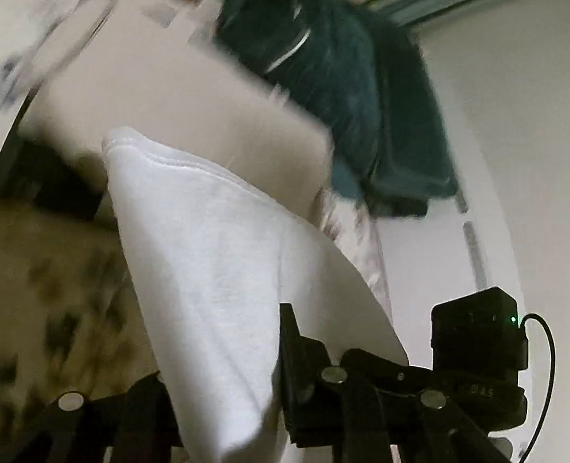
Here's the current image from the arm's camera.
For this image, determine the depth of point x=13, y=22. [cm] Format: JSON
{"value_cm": 21.5}

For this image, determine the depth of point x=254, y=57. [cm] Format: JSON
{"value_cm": 53.8}

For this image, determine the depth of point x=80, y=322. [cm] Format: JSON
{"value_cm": 24.8}

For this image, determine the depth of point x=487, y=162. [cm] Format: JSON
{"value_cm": 98.8}

